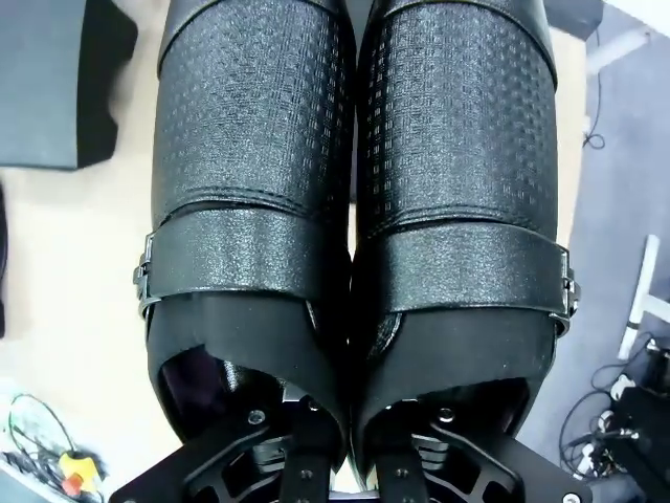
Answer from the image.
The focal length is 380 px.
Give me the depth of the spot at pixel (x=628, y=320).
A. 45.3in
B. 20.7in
A.
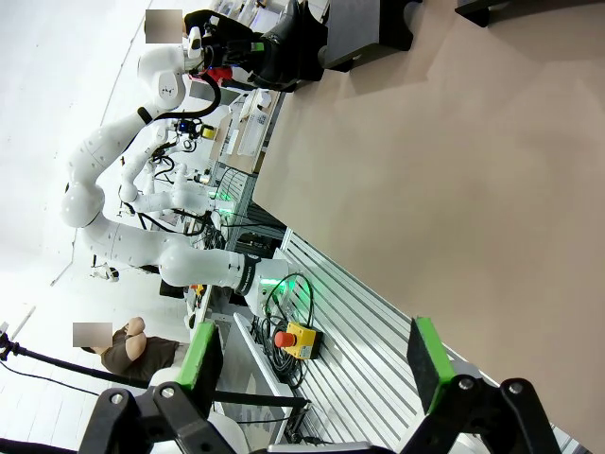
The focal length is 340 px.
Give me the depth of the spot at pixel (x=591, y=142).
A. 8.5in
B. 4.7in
A.
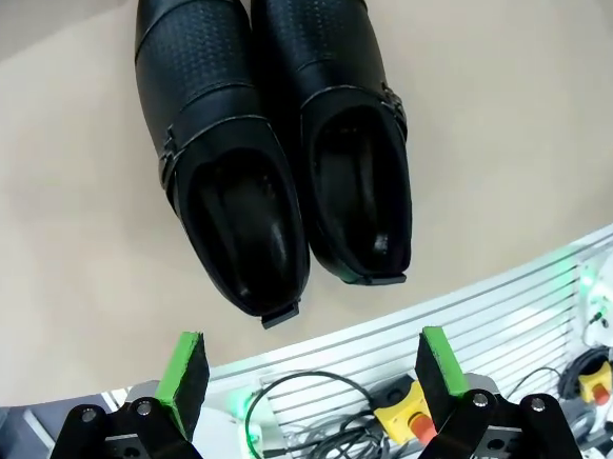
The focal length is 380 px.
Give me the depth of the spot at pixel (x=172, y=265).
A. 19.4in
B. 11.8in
B.
